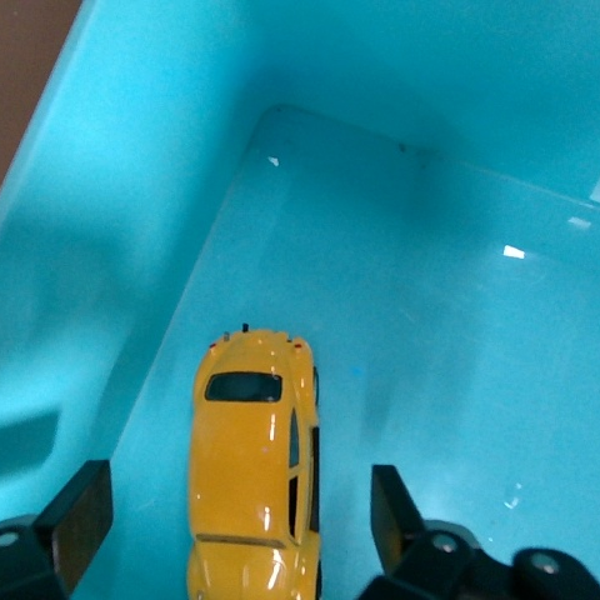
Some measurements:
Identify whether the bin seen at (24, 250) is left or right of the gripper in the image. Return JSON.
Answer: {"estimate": "left"}
